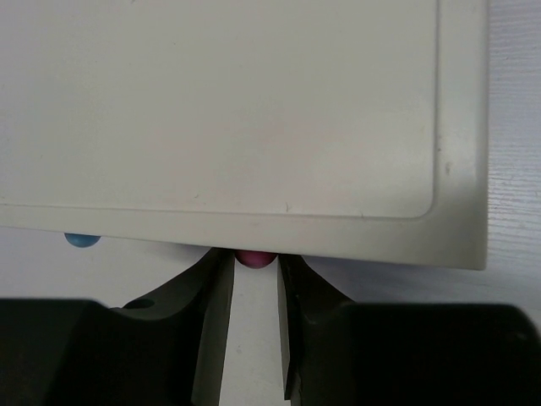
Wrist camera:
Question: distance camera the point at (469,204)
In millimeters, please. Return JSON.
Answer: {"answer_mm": 68}

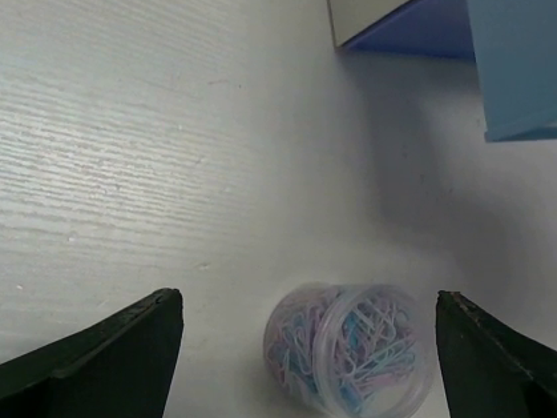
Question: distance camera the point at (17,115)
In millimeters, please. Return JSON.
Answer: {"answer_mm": 204}

